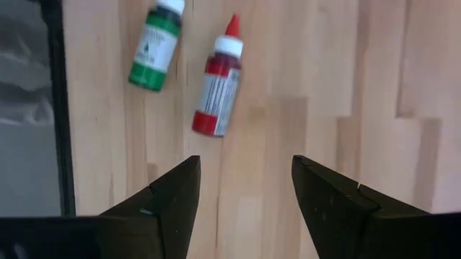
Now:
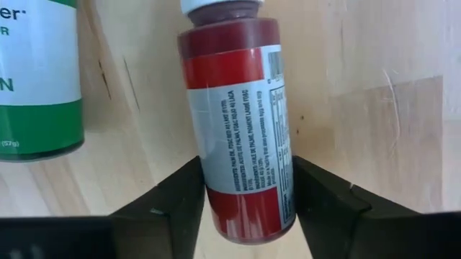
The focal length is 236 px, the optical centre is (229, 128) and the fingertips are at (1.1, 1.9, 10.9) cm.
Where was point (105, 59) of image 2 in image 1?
[180, 61]
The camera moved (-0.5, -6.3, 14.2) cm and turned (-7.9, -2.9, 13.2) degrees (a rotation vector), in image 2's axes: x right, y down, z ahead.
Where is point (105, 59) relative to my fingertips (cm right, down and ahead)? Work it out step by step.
In image 1: (180, 61)
Lens distortion: small
Without the rotation = (180, 61) rotated by (7.9, 2.9, -13.2) degrees = (172, 38)
Parallax in x = 172 - 105 = 67 px
Pixels from centre = 172 - 229 = -57 px
Depth = (focal length × move right - pixels from centre × move ahead) / parallax = (236 × (-0.5) - (-57) × 14.2) / 67 = (-118 - (-809.4)) / 67 = 691.4 / 67 = 10.3 cm
Right of the camera = (x - centre x) × depth / focal length = (105 - 229) × 10.3 / 236 = -5.4 cm
Down from the camera = (y - centre y) × depth / focal length = (59 - 128) × 10.3 / 236 = -3.0 cm
Offset = (right, down, depth) - fingertips = (-5.4, -3.0, 10.3) - (1.1, 1.9, 10.9) = (-6.5, -4.9, -0.6) cm
Between the fingers? no
